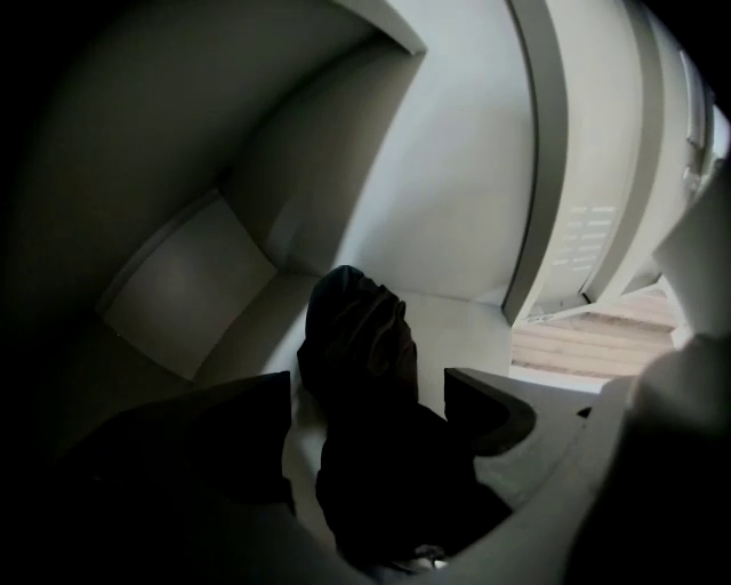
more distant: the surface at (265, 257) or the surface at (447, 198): The surface at (265, 257)
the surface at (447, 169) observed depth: 85 mm
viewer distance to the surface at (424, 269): 156 mm
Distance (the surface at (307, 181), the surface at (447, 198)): 120 mm
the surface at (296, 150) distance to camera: 116 mm
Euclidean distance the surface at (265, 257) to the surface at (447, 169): 348 mm
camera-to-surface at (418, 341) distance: 149 mm
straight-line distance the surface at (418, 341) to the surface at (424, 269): 67 mm
